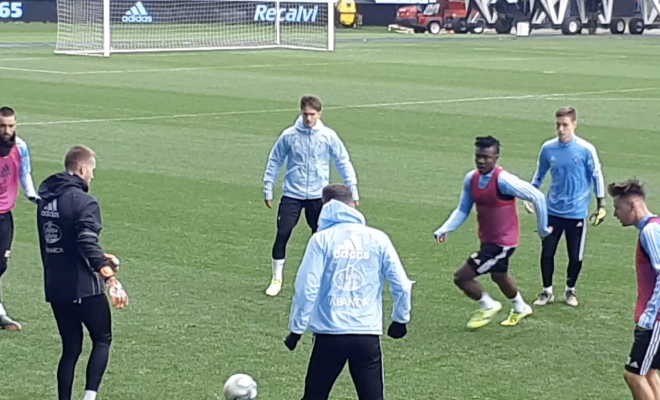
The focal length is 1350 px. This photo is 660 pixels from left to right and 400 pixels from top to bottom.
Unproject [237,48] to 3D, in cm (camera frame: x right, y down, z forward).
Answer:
(-323, -528, 4709)

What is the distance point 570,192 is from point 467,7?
5264cm

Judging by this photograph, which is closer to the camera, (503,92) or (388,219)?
(388,219)

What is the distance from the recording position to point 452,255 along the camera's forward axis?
48.6 ft

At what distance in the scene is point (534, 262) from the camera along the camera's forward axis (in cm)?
1458

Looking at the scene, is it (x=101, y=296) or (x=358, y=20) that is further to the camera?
(x=358, y=20)

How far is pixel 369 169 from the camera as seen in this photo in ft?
67.0

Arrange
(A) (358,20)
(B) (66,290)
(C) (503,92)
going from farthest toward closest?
1. (A) (358,20)
2. (C) (503,92)
3. (B) (66,290)

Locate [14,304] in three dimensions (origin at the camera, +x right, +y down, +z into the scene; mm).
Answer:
(-2913, 965, 12469)

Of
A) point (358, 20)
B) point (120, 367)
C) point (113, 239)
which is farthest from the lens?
point (358, 20)

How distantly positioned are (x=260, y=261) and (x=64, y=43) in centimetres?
3378

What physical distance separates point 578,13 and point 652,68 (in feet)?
77.6

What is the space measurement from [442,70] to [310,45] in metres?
11.6

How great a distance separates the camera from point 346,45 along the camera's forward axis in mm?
51125

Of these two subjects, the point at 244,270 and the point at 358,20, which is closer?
the point at 244,270

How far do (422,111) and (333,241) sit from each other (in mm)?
20362

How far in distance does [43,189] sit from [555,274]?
6.71m

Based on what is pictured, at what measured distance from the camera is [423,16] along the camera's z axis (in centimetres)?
6372

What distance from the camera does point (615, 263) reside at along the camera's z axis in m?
14.3

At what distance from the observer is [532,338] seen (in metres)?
11.5

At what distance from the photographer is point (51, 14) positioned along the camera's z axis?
62281 mm

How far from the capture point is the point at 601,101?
99.7ft

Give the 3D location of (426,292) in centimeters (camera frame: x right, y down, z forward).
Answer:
(93, 90, 1307)
